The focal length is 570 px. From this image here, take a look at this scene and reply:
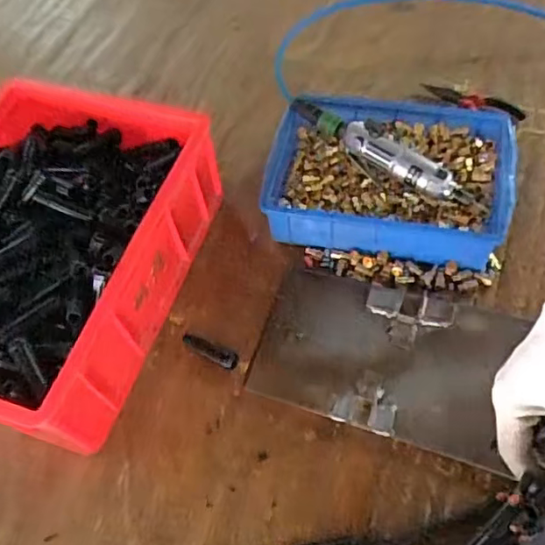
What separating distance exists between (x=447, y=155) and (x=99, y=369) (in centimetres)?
50.4

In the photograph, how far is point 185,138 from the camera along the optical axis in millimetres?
708

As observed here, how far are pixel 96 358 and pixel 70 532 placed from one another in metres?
0.182

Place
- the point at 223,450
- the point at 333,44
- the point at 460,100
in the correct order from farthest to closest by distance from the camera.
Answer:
1. the point at 333,44
2. the point at 460,100
3. the point at 223,450

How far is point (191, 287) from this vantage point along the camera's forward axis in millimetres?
734

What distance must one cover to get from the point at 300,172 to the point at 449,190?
19.3 centimetres

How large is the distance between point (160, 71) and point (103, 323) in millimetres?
581

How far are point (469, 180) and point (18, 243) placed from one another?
0.537m

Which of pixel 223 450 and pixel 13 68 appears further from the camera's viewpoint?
pixel 13 68

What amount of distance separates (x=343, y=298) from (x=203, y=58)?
0.578 meters

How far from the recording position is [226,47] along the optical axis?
1035mm

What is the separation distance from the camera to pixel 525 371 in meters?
0.444

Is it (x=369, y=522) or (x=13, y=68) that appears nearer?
(x=369, y=522)

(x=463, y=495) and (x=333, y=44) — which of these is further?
(x=333, y=44)

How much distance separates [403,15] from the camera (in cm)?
97.0

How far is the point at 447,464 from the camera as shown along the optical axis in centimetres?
59.4

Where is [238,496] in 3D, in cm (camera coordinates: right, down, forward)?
(-3.6, 23.9, 61.0)

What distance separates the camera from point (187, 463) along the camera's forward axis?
635mm

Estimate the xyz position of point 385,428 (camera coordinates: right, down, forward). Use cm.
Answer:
(12.1, 16.7, 61.2)

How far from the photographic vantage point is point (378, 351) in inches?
26.16

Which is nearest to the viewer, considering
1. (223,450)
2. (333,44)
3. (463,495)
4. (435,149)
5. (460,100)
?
(463,495)

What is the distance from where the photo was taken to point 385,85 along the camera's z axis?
95.6 centimetres

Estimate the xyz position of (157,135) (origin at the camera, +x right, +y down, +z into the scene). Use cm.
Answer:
(-14.9, -17.8, 73.9)
